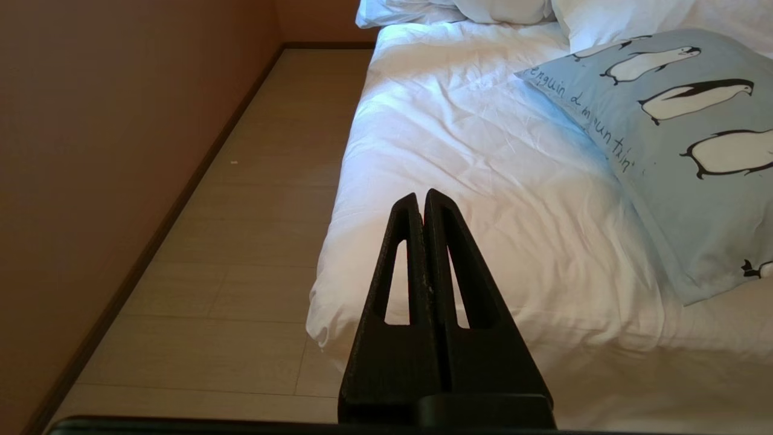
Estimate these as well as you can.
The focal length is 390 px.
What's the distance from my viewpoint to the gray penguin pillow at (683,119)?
19.9 in
